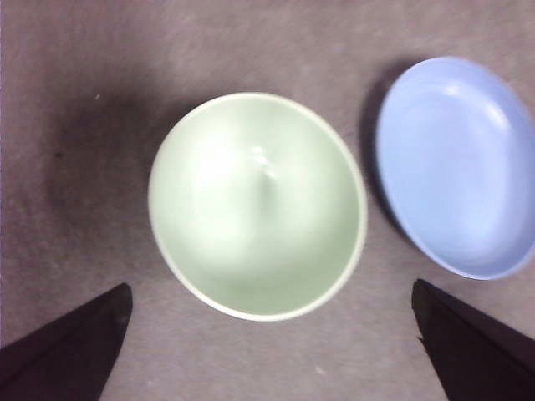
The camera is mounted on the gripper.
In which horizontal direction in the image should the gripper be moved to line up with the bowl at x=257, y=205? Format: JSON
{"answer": "left"}
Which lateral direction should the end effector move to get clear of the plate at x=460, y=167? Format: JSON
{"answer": "left"}
